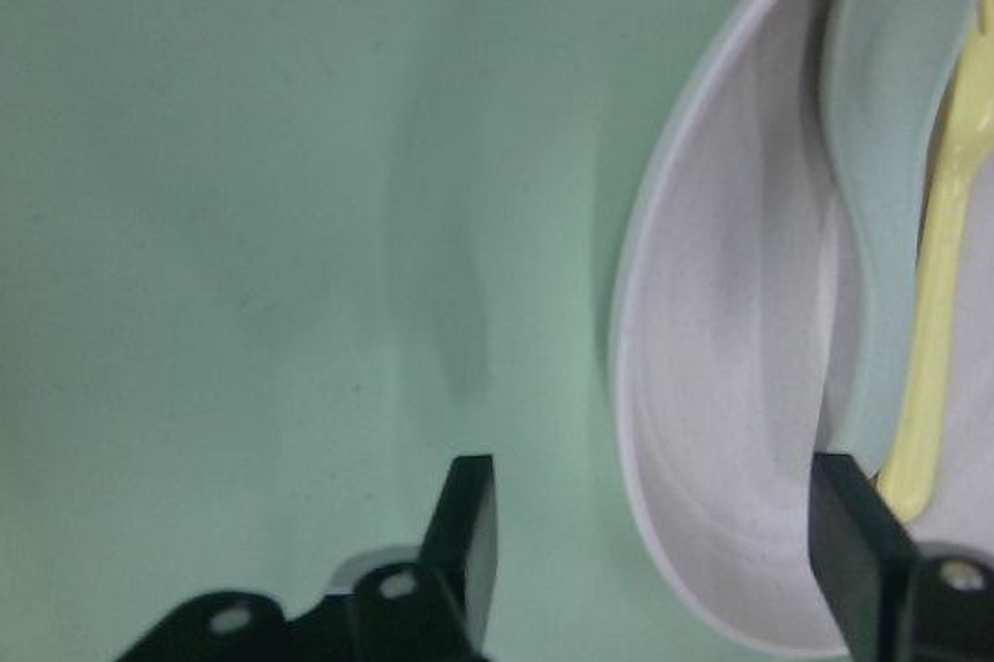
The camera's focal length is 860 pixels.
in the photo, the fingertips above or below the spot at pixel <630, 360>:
below
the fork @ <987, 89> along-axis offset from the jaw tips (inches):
2
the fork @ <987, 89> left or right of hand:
right
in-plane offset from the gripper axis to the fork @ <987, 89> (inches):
3 right / 3 up
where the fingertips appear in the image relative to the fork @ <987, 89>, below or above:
below
